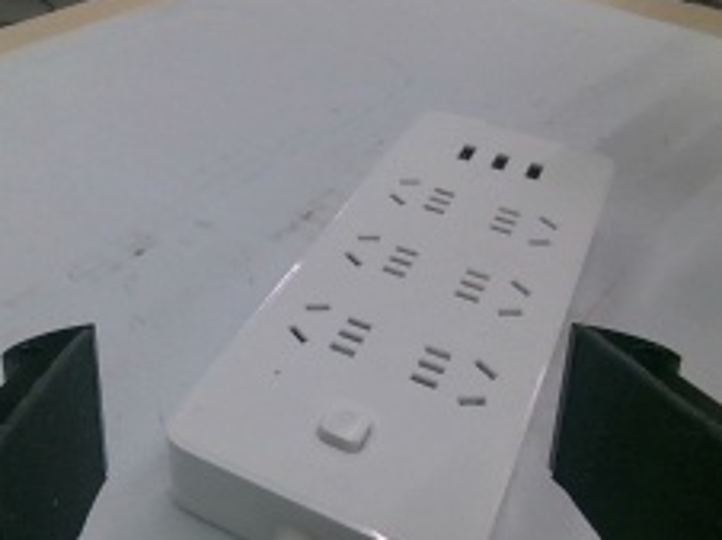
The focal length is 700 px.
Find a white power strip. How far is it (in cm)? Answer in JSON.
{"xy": [349, 420], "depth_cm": 18.4}
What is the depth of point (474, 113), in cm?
37.7
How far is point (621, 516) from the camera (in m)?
0.09
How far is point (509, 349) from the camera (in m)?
0.21
